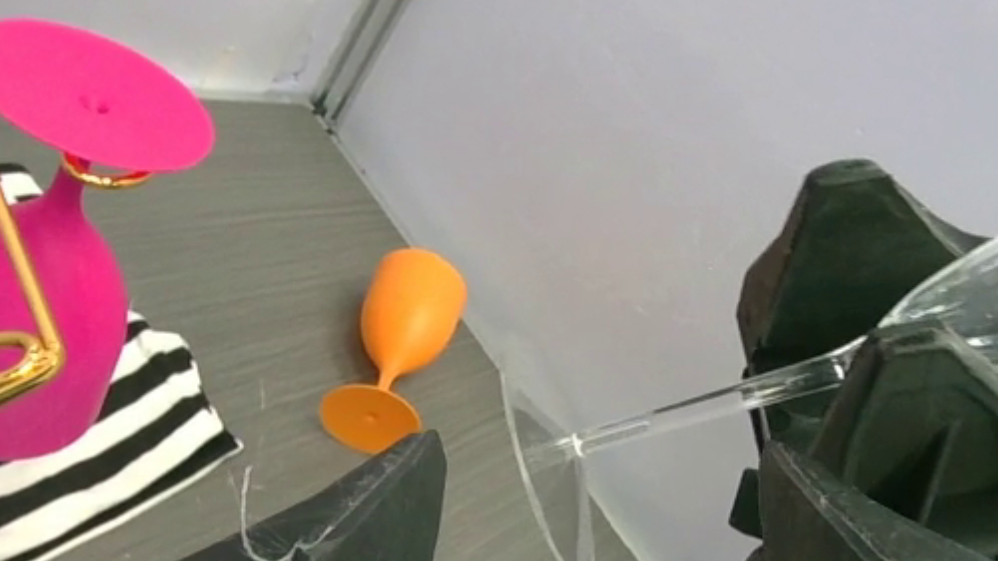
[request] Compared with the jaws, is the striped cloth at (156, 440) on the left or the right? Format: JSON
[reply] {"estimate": "left"}
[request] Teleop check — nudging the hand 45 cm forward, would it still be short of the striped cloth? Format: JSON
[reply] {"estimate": false}
